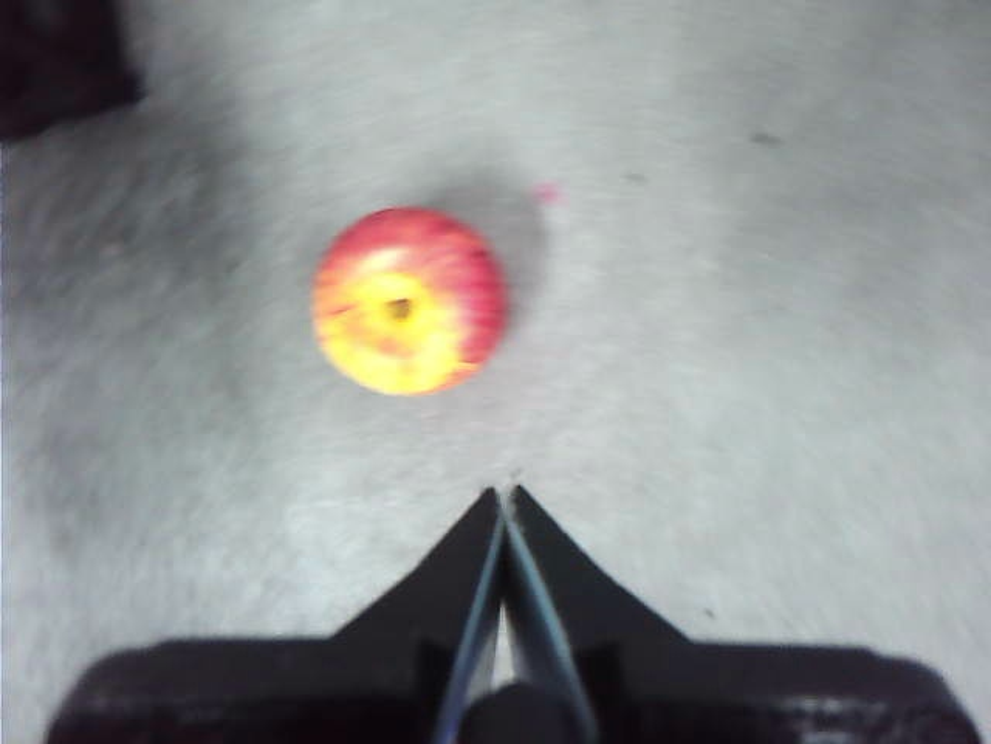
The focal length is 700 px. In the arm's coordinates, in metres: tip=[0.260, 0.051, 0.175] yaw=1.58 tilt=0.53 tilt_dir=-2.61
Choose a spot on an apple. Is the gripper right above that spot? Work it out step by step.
Apple: pixel (409, 301)
Spot straight below the gripper: (617, 465)
Error right in the picture ≈ -0.068 m
Error up in the picture ≈ 0.062 m
Picture right, in the arm's axes = (cos(yaw), sin(yaw)) = (cos(1.58), sin(1.58)) = (-0.009, 1.000)
Picture up, in the arm's axes = (-sin(yaw), cos(yaw)) = (-1.000, -0.009)
Move = error right × picture right + error up × picture up = -0.068 × (-0.009, 1.000) + 0.062 × (-1.000, -0.009) = (-0.061, -0.069) m
Goal = tip + move = (0.260, 0.051) + (-0.061, -0.069) = (0.199, -0.018) m
Distance to move = √((-0.061)² + (-0.069)²) = 0.092 m
Lined up (within 0.02 m)? 0.092 ≥ 0.02, so no
